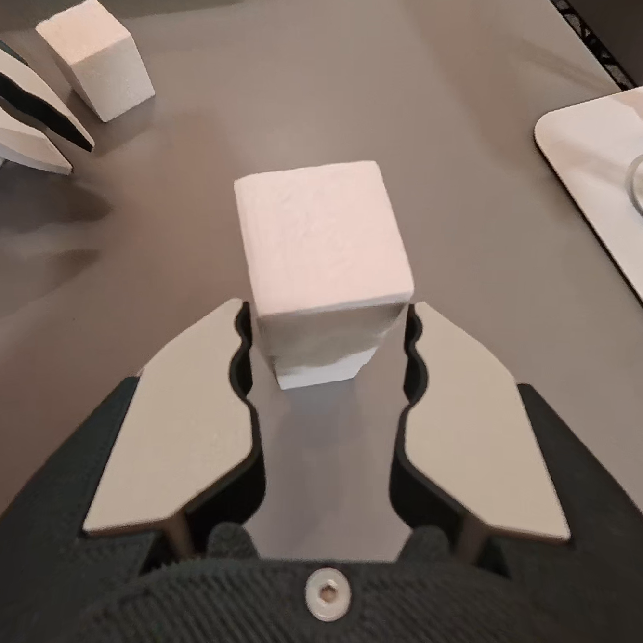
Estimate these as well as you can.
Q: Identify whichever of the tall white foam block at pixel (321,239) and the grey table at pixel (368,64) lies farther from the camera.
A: the grey table
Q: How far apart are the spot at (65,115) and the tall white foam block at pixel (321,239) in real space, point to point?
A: about 9.2 in
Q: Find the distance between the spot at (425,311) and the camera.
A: about 4.7 in
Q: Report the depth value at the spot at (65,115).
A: about 10.0 in
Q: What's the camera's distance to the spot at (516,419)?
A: about 3.2 in
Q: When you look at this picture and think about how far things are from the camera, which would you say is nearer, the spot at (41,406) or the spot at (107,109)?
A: the spot at (41,406)
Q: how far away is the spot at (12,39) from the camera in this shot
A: about 13.5 in
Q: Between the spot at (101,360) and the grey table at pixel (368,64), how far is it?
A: about 13.0 in
